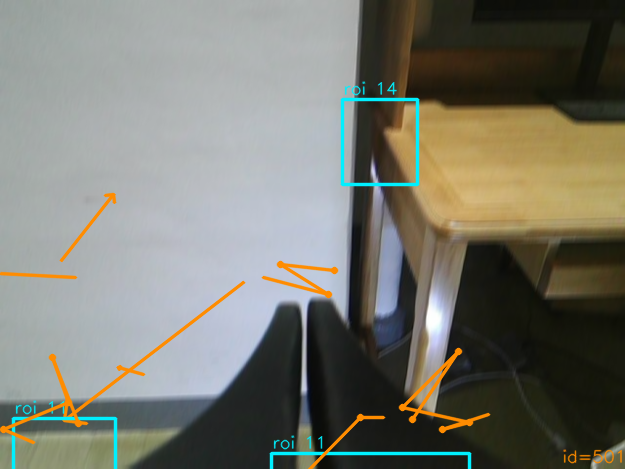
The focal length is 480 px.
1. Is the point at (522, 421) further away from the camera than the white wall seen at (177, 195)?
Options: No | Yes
Yes
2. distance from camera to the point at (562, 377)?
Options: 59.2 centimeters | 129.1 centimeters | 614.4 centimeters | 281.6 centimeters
129.1 centimeters
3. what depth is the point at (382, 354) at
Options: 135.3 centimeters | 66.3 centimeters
135.3 centimeters
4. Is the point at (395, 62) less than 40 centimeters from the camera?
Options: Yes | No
No
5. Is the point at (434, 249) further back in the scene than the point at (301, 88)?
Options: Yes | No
No
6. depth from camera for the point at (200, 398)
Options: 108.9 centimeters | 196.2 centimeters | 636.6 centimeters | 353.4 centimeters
108.9 centimeters
